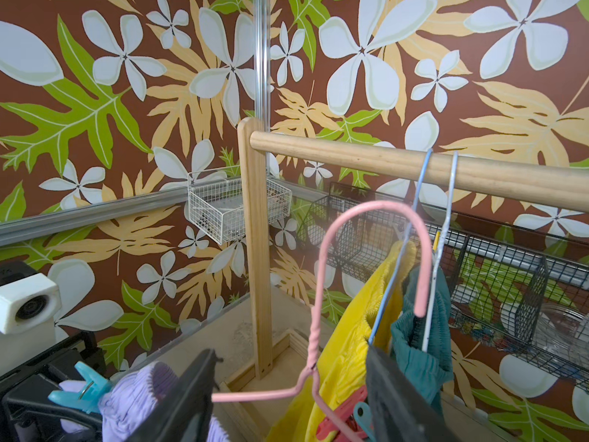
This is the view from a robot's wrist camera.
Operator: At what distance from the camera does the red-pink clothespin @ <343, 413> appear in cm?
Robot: about 18.9 centimetres
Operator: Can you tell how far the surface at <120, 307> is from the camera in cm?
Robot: about 61.8 centimetres
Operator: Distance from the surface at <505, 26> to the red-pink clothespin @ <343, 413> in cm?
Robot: about 57.4 centimetres
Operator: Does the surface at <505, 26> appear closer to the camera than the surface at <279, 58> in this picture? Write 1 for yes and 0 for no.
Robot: 1
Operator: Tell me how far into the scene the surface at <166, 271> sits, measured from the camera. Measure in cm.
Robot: about 69.0 centimetres
